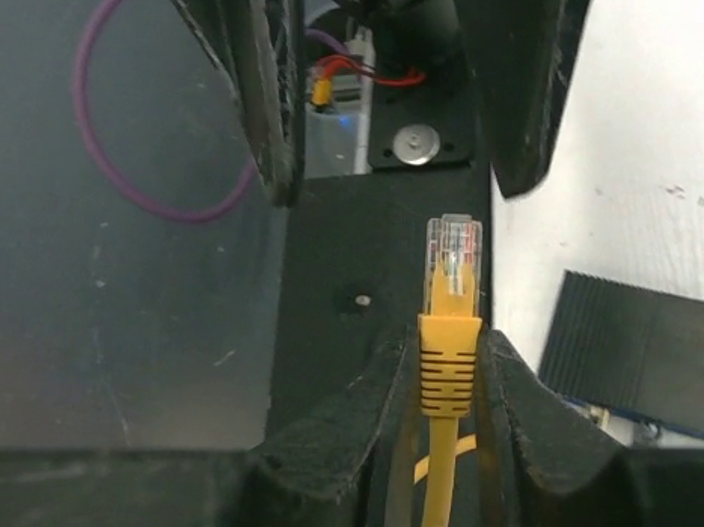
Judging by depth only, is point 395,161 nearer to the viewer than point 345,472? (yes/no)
No.
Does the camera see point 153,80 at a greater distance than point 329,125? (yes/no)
Yes.
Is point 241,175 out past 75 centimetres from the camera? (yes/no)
No.
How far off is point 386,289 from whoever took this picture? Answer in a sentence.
Its depth is about 40 centimetres.
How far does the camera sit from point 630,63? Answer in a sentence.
It's 39 centimetres away.
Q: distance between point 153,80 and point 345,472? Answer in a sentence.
The distance is about 51 centimetres.
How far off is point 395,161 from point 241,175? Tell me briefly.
approx 11 centimetres
